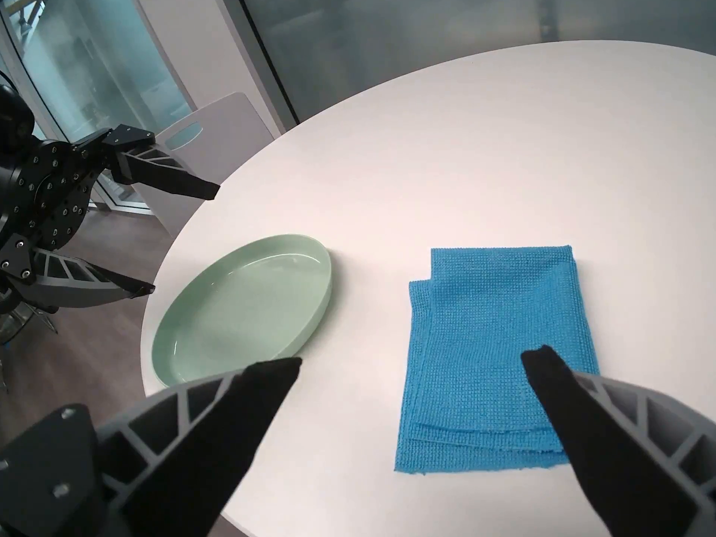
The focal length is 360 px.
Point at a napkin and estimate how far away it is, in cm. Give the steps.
Pixel: (493, 366)
Edges: (493, 248), (498, 470)
Span in pixels = sqrt((498 - 493)^2 + (470 - 248)^2) = 222 px
True span: about 14.3 cm
Depth = focal length * true span / span in pixels = 360 * 14.3 / 222 = 23.2 cm
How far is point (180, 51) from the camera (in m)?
1.25
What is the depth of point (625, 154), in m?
0.35
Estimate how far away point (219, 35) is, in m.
1.11
